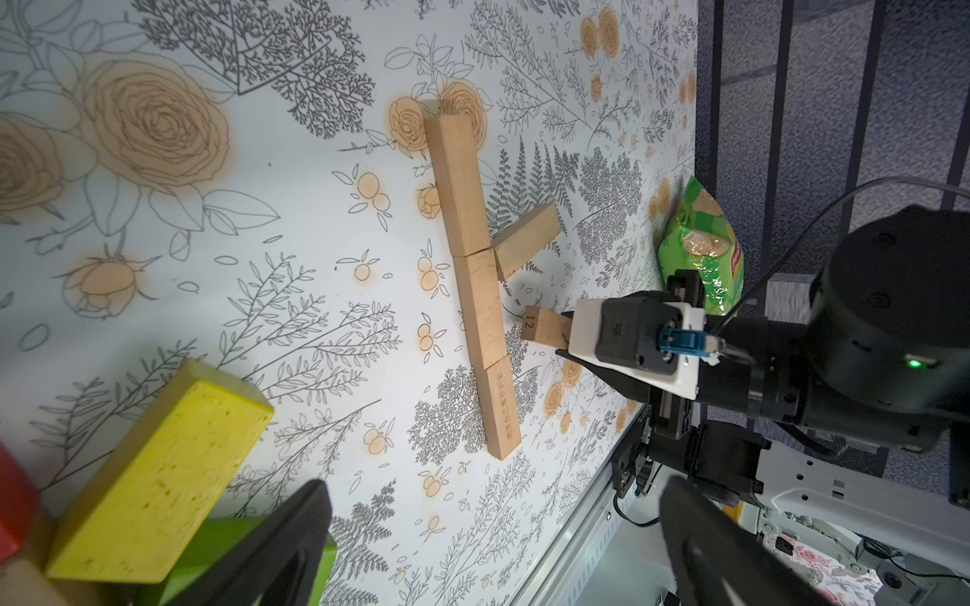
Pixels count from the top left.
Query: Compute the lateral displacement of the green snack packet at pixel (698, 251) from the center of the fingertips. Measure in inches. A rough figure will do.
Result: 10 in to the right
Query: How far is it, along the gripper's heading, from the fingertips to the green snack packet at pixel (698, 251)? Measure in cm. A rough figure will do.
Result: roughly 34 cm
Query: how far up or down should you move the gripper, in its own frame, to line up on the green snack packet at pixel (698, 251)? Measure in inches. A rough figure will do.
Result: 2 in down
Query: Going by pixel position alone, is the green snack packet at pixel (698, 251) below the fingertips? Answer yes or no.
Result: no
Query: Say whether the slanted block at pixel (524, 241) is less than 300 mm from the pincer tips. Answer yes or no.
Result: yes
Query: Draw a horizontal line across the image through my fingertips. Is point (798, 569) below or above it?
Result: below
